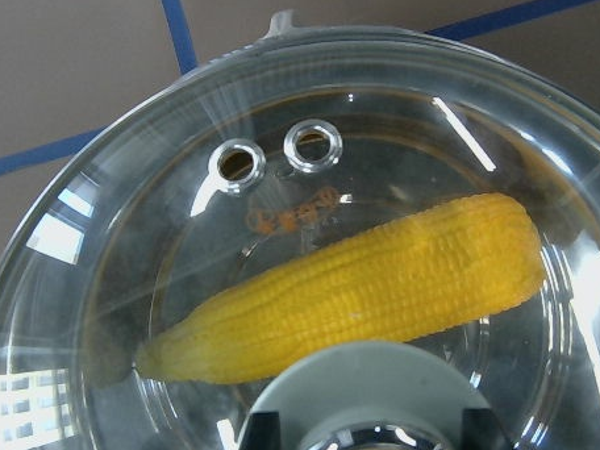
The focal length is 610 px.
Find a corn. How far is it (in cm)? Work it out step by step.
Position in the image: (448, 265)
Opposite edges: (137, 366), (537, 236)
Size in the image = sqrt((537 - 137)^2 + (366 - 236)^2) = 421 px
Actual size: about 17.2 cm
Depth = focal length * actual size / size in the image = 610 * 17.2 / 421 = 24.9 cm
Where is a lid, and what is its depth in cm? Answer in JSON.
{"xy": [316, 136], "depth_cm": 24.0}
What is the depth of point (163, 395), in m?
0.26
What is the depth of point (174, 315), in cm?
25.5
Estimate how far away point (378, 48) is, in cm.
20.3
